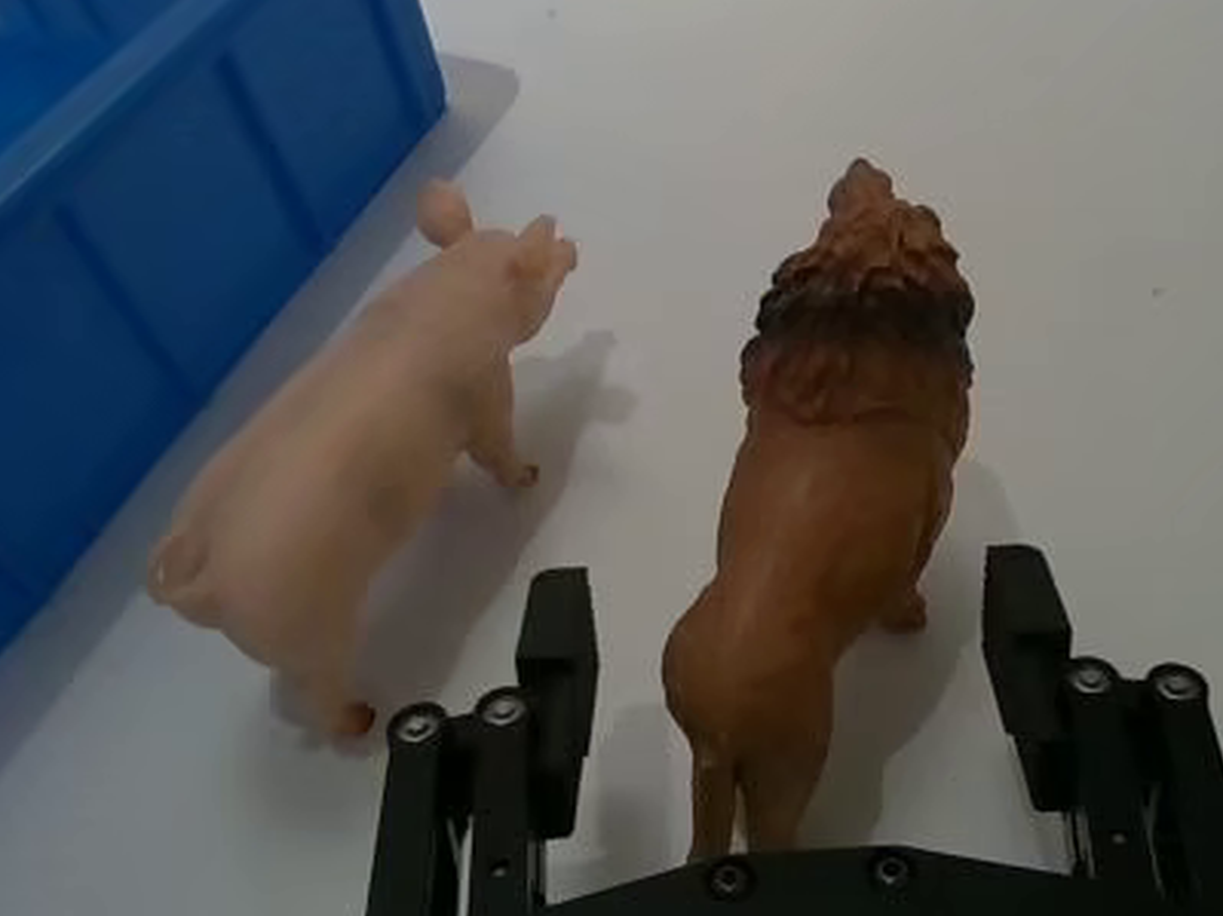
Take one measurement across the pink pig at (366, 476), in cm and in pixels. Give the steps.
Actual span ≈ 8.6 cm
Edges: (248, 655), (539, 219)
Span in the image = √((539 - 248)² + (655 - 219)²) = 524 px
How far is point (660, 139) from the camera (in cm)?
29.9
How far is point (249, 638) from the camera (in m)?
0.172
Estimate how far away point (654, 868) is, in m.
0.179
